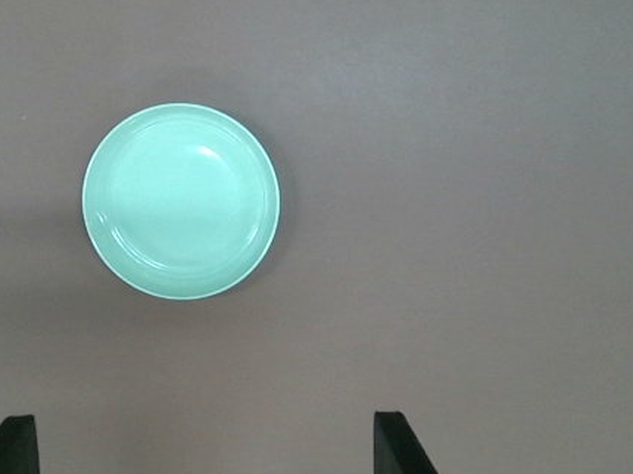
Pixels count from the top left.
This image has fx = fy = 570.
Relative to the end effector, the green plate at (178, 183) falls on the left.
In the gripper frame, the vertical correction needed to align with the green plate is 4.4 cm up.
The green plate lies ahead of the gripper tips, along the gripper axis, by 43.3 cm.
